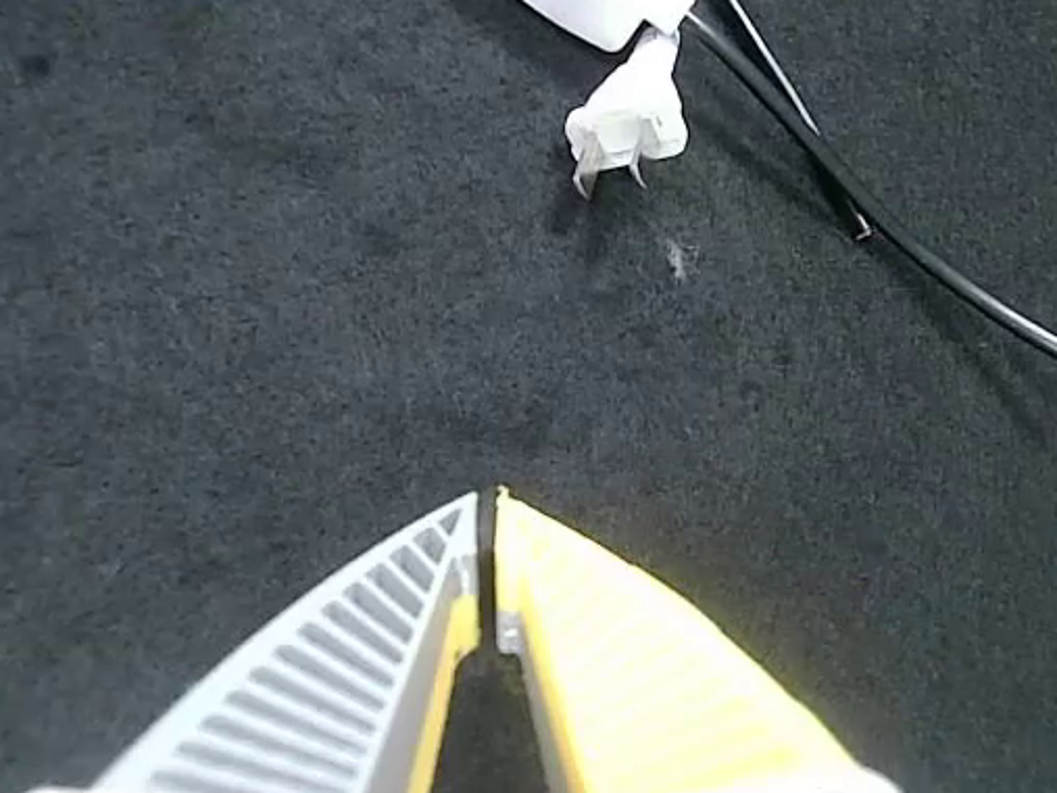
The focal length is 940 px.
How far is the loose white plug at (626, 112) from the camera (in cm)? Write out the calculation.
True size ~ 2.3 cm
Opposite edges: (568, 118), (680, 107)
Apparent size = sqrt((680 - 568)**2 + (118 - 107)**2) = 113 px
Distance = focal length * true size / apparent size = 940 * 2.3 / 113 = 19.1 cm
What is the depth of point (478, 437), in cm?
17.5
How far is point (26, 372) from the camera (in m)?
0.151
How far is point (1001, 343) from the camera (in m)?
0.231
